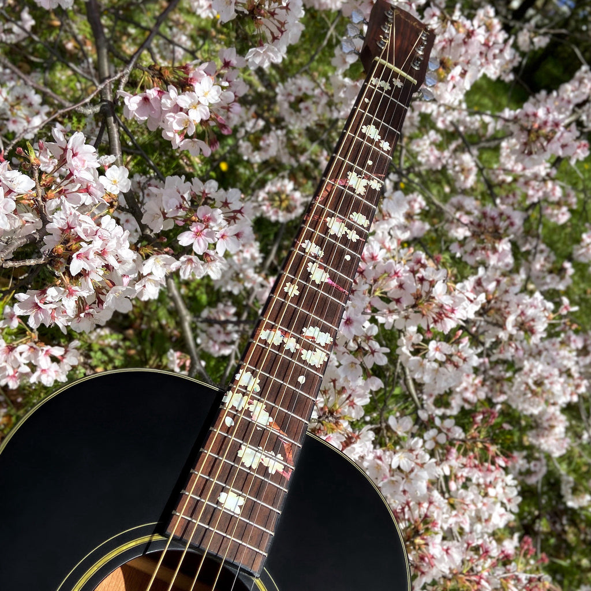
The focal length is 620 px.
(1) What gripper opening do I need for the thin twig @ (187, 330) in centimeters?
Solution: 1.0
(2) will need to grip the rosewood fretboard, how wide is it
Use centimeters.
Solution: 5.5
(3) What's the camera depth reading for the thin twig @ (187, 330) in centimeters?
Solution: 71.0
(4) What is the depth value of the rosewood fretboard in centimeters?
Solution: 46.8
